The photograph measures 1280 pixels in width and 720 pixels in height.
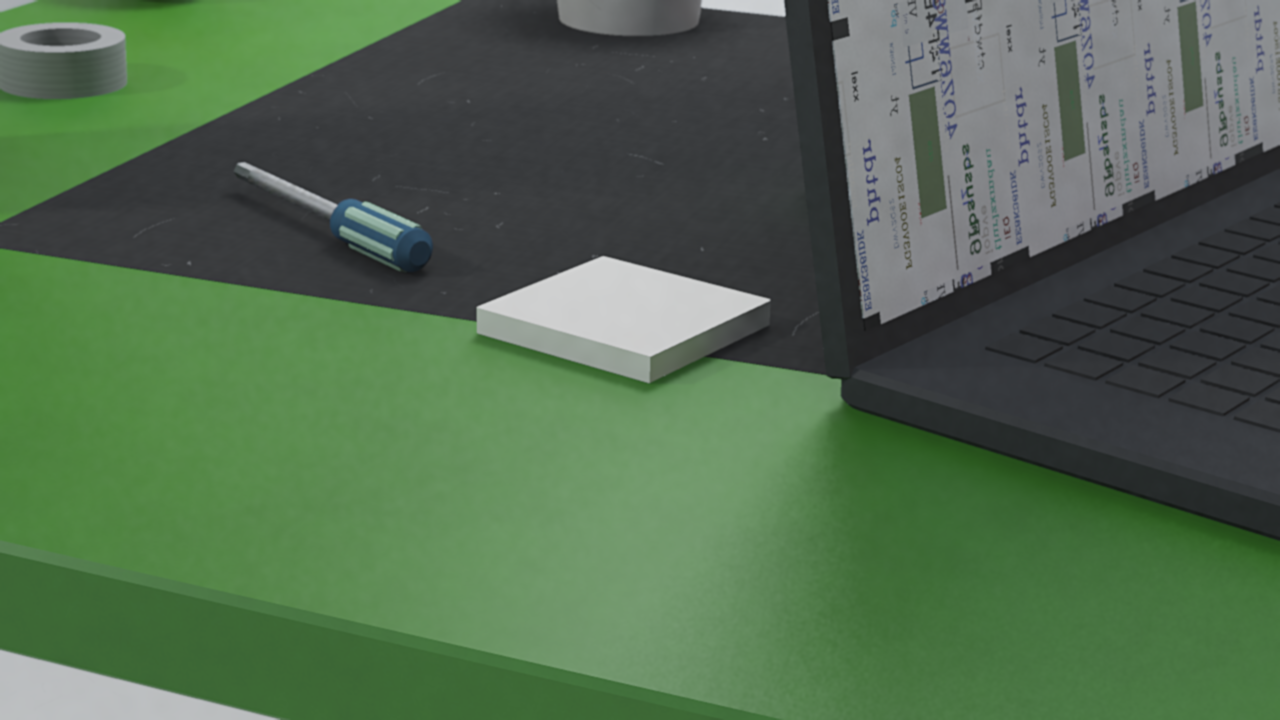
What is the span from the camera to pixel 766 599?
54.8 cm

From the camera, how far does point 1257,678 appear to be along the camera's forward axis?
520 millimetres

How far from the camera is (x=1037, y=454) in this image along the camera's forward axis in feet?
2.045

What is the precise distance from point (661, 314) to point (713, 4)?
0.770 metres

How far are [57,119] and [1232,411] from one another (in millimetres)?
483

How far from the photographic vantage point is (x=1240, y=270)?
74.4 cm

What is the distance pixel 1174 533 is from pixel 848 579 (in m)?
0.089

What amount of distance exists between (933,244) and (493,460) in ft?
0.494

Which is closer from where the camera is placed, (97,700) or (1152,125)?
(1152,125)

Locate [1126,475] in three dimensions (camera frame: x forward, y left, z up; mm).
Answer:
(608, -124, -29)

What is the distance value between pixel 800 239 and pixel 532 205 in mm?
96

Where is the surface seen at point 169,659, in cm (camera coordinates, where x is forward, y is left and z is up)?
(55.3, 10.9, -7.0)

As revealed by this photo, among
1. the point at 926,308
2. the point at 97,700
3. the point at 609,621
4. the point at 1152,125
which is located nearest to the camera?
the point at 609,621

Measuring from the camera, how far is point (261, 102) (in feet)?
3.100

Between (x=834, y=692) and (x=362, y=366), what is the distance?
220 millimetres

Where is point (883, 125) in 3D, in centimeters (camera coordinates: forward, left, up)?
(66.1, -6.8, 6.5)

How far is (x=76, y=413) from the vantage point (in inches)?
25.17

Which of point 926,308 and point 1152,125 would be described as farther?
point 1152,125

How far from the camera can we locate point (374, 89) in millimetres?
969

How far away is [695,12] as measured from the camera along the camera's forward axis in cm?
108.9

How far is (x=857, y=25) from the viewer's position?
64.9 centimetres

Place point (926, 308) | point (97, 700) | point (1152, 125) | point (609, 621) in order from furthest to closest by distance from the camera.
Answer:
1. point (97, 700)
2. point (1152, 125)
3. point (926, 308)
4. point (609, 621)

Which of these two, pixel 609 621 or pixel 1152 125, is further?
pixel 1152 125
